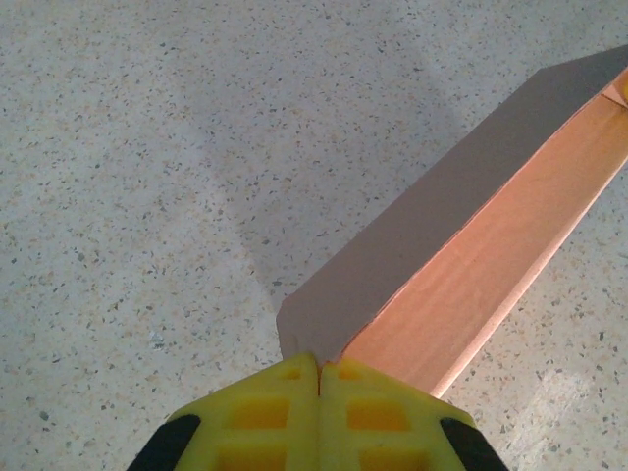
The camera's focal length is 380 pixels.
**Of the two, pixel [377, 386] and the paper box at pixel [471, 255], which one is farther back? Tell me briefly.**
I think the paper box at pixel [471, 255].

**Check which of pixel [443, 54] and pixel [505, 134] is farther from the camera. Tell me briefly.**
It would be pixel [443, 54].

**Is the camera closer to pixel [446, 291] than to pixel [108, 120]? (Y/N)**
Y

**Does pixel [231, 31] lie beyond 10 centimeters of the camera? (Y/N)**
Y

**Checking: how far is pixel [108, 120] from the paper box at pixel [471, 255]? (in centimetres) No need to be exact. Tell me briefly.**
Best guess: 25 centimeters.

**From the camera, how far is pixel [233, 26]? (in centimetres) No need to be exact. Tell me briefly.**
That's 30 centimeters.

